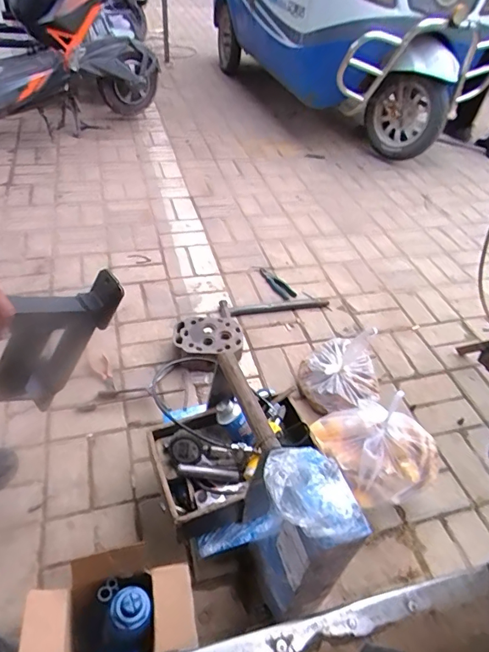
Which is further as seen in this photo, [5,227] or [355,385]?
[5,227]

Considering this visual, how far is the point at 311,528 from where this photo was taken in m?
0.562

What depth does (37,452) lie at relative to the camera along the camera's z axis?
106.2 cm

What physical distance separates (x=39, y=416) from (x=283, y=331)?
2.457ft

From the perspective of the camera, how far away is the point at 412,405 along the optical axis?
4.190 feet

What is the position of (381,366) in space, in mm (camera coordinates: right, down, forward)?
(429, 129, 1379)

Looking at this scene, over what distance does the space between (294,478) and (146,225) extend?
140.0 centimetres

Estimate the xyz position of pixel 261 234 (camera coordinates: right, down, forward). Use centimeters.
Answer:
(7.2, -38.0, 182.1)

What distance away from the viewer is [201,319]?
135.9cm

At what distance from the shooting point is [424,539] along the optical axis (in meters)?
0.990

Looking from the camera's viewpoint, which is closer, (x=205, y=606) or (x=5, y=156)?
(x=205, y=606)

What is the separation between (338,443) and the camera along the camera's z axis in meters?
1.048

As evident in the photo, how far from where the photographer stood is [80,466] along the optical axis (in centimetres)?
104.3

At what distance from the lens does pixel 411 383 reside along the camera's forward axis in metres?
1.345

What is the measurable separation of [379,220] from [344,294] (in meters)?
0.614

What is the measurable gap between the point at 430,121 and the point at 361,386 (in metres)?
1.704

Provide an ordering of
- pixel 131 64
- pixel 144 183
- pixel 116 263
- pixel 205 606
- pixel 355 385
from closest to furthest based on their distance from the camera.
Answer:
pixel 205 606
pixel 355 385
pixel 116 263
pixel 144 183
pixel 131 64

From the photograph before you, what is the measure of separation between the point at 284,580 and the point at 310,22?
7.823ft

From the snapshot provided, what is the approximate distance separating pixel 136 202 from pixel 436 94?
1.569m

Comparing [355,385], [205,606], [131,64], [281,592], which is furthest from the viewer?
[131,64]

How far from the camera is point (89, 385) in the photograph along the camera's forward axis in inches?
47.34

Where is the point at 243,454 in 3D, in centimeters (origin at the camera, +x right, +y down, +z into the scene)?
(-0.3, 27.0, 92.2)

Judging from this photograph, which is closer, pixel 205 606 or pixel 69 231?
pixel 205 606
